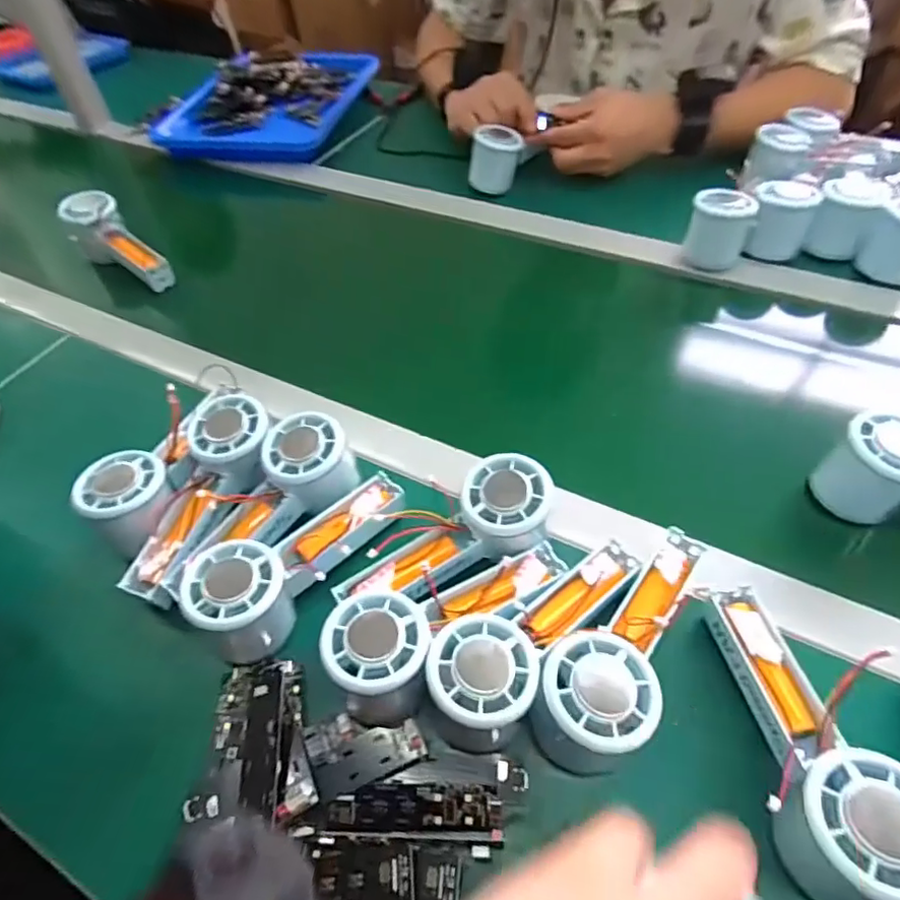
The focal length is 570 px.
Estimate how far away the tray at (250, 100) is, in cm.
86.8
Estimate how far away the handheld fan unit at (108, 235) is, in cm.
62.8
